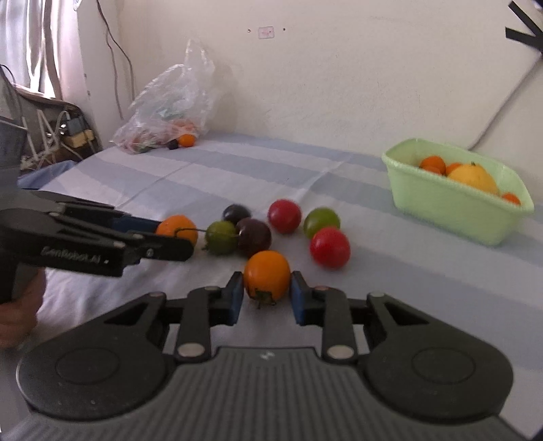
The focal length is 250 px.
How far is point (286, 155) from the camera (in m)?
0.392
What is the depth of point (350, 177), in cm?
30.6
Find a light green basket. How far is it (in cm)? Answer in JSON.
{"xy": [451, 210], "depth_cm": 18.4}
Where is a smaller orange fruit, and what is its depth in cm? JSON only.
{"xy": [267, 278], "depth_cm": 12.9}
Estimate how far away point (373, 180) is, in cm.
29.7
